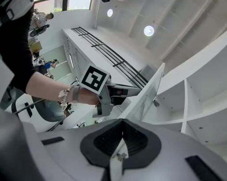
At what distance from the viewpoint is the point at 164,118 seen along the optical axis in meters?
0.428

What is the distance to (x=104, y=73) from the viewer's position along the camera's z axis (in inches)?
6.70

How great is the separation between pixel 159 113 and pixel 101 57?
7.971 ft

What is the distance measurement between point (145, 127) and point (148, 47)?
4.583 m

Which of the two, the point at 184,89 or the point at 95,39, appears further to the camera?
the point at 95,39

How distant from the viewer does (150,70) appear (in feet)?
10.274

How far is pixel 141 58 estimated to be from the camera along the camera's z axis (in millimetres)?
3159

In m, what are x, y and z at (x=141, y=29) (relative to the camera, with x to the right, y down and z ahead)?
(1.406, -3.352, 2.597)

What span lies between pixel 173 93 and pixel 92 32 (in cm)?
528.7

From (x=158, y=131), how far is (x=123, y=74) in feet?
7.950

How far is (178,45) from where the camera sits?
6.548 ft

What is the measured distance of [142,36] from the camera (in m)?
2.877

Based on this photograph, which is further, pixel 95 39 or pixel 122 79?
pixel 95 39

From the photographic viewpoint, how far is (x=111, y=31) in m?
3.622

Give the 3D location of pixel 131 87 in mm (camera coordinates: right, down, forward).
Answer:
(58, -9, 208)

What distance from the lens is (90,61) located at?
7.292 feet

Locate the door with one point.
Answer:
(148, 93)
